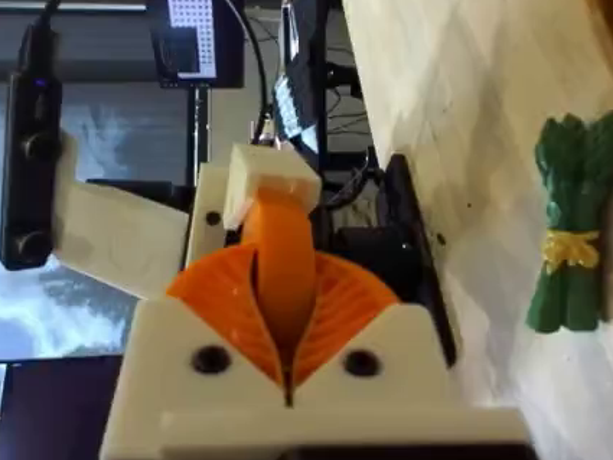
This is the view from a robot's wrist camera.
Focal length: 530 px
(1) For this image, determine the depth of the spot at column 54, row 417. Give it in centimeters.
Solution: 161
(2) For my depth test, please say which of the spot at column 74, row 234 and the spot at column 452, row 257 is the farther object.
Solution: spot at column 452, row 257
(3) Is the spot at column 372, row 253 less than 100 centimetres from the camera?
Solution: Yes.
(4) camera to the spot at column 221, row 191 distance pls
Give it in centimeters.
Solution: 27
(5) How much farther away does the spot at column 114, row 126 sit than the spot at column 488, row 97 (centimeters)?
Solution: 203
